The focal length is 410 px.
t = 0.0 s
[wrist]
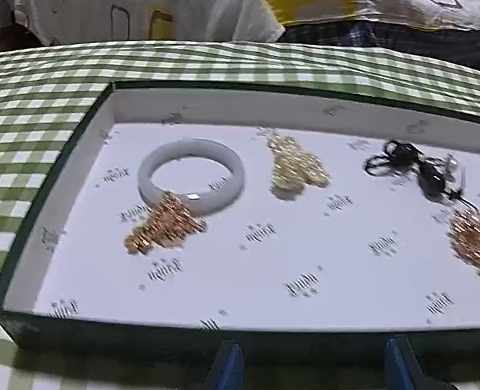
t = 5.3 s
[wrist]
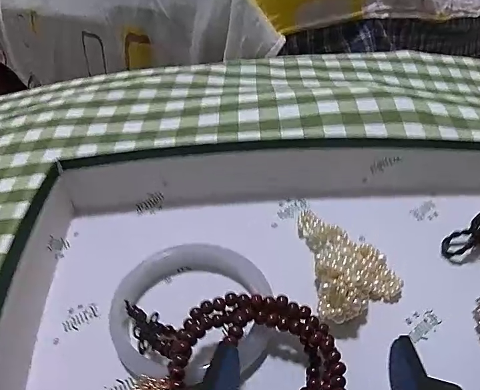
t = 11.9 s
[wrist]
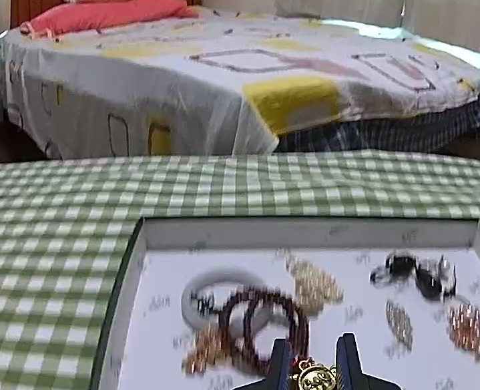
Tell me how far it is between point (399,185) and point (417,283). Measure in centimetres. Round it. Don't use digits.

Twenty-five centimetres

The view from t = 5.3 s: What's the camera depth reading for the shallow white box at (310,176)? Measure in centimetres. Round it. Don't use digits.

Twenty-one centimetres

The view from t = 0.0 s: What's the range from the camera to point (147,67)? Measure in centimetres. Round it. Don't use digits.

Forty-one centimetres

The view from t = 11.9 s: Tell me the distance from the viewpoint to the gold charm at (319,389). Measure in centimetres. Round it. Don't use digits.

Eleven centimetres

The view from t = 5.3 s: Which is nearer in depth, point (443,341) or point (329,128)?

Point (443,341)

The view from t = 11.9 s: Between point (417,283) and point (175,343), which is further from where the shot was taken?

Point (417,283)

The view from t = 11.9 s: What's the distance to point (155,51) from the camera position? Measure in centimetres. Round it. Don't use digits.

Ninety-four centimetres

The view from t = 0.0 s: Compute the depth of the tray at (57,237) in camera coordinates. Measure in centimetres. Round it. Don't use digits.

Twenty-two centimetres

